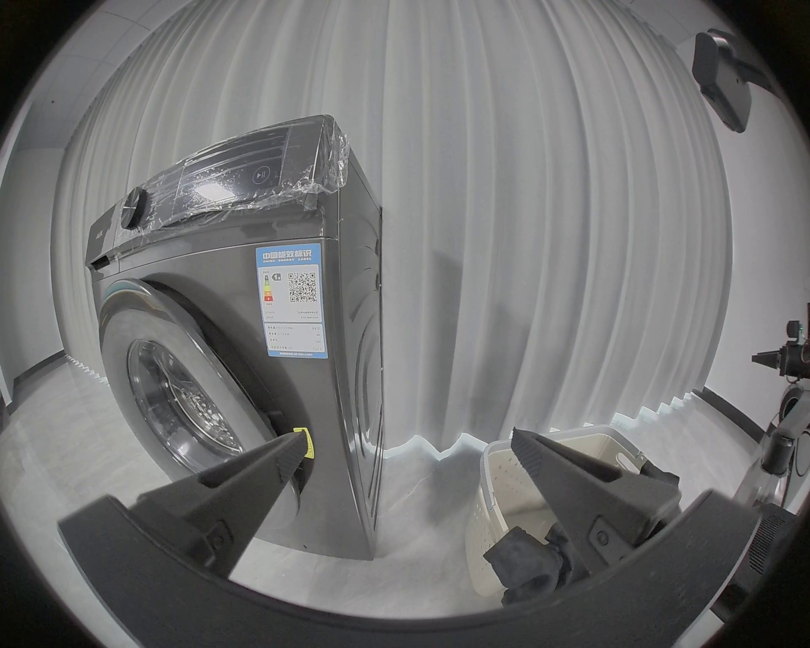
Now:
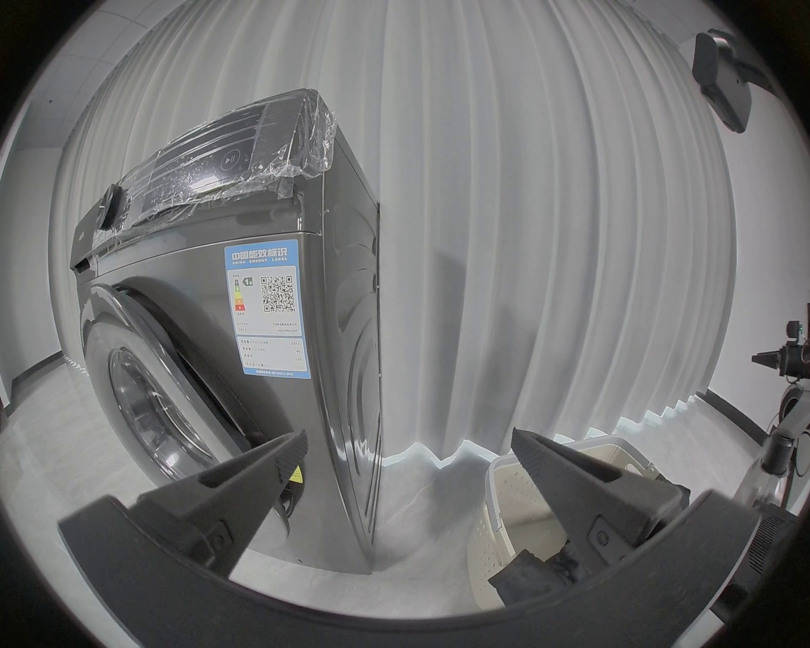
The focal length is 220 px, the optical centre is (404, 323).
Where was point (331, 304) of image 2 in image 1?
[345, 297]
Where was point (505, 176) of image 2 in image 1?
[500, 181]
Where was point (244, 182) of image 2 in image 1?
[275, 195]
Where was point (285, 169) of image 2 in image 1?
[311, 187]
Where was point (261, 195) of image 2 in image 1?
[289, 207]
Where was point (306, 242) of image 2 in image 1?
[326, 245]
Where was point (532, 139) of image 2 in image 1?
[525, 146]
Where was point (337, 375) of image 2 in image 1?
[348, 358]
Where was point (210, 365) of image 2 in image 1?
[237, 350]
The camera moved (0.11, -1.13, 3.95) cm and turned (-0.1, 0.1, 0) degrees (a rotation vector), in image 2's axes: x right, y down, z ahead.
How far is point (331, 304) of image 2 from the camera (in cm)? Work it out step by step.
In image 1: (345, 297)
Lens distortion: small
Without the rotation = (345, 297) rotated by (0.1, -0.1, 0) degrees = (345, 297)
Shift in x = 345 - 331 = 14 px
Pixels from centre = 345 - 404 = -59 px
Depth = (focal length * move right - pixels from centre * move ahead) / shift = (220 * 0.11 - (-59) * 3.95) / 14 = (24.2 - (-233.05)) / 14 = 257.25 / 14 = 18.4 cm
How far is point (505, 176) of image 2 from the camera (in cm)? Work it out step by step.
In image 1: (500, 181)
Lens distortion: too large to triangulate
Depth ~ 51.5 cm
